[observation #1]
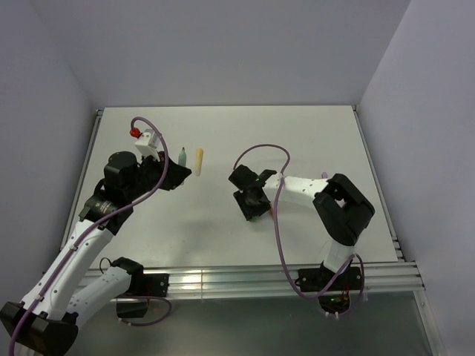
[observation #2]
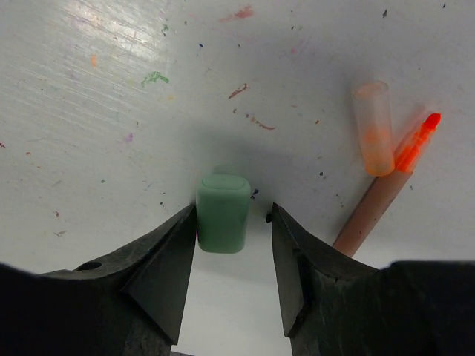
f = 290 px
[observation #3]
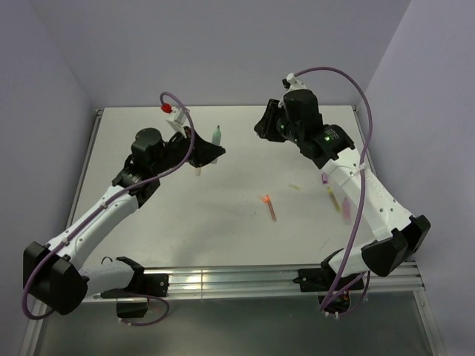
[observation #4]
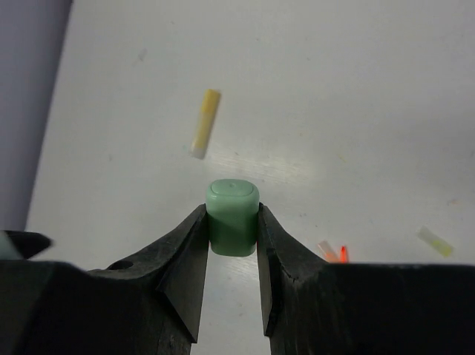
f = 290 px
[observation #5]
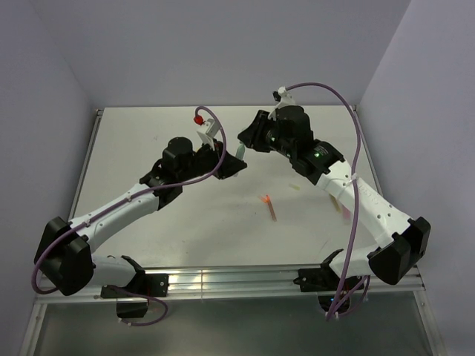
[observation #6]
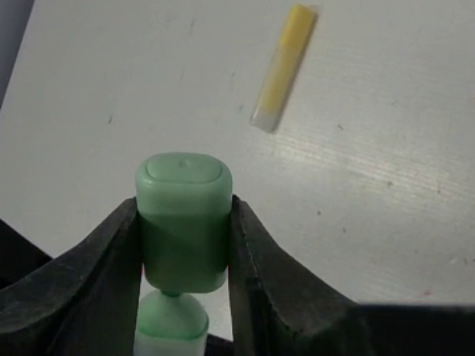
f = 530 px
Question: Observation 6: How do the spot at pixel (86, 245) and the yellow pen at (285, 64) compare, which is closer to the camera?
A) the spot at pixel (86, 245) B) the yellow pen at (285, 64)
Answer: A

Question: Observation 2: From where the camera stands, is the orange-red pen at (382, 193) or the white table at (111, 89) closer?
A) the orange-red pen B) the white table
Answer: B

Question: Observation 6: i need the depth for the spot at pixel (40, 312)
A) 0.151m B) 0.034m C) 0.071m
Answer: C

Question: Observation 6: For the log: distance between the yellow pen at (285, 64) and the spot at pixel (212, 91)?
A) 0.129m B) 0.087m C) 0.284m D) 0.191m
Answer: B

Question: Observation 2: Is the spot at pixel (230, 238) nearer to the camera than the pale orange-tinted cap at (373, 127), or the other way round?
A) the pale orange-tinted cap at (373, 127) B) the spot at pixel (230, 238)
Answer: A

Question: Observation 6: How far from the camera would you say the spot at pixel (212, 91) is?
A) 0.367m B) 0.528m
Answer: B

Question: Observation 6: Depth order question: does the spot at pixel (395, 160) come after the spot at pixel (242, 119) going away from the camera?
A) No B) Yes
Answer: A

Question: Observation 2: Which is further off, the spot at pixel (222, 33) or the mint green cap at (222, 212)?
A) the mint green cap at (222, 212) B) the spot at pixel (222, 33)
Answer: A

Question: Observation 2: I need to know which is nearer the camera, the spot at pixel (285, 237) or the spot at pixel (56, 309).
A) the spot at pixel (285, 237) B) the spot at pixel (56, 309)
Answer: B

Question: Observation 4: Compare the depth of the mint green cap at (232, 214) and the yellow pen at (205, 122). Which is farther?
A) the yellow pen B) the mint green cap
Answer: A

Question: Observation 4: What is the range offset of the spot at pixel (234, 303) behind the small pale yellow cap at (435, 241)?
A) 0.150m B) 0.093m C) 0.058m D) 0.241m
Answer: B

